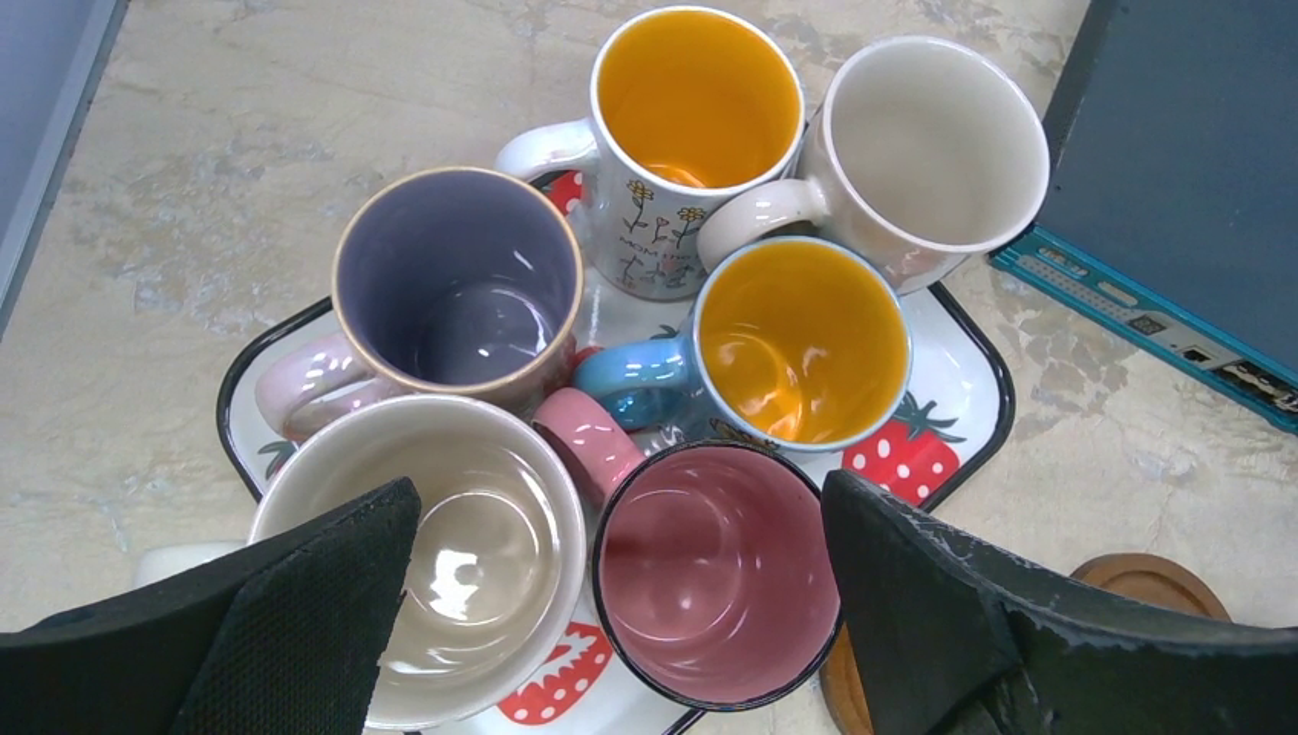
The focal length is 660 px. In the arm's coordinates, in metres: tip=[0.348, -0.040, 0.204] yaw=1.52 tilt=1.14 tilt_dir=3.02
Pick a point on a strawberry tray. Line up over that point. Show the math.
Strawberry tray: pixel (962, 403)
Spot straight below the gripper: (603, 513)
Error right in the picture ≈ 0.209 m
Error up in the picture ≈ 0.075 m
Picture right, in the arm's axes = (cos(yaw), sin(yaw)) = (cos(1.52), sin(1.52)) = (0.051, 0.999)
Picture up, in the arm's axes = (-sin(yaw), cos(yaw)) = (-0.999, 0.051)
Move = error right · picture right + error up · picture up = 0.209 · (0.051, 0.999) + 0.075 · (-0.999, 0.051) = (-0.064, 0.213) m
Target = tip + move = (0.348, -0.040) + (-0.064, 0.213) = (0.284, 0.173) m
Length of the move = √((-0.064)² + 0.213²) = 0.222 m
Lined up before moving (within 0.02 m)? 0.222 ≥ 0.02, so no
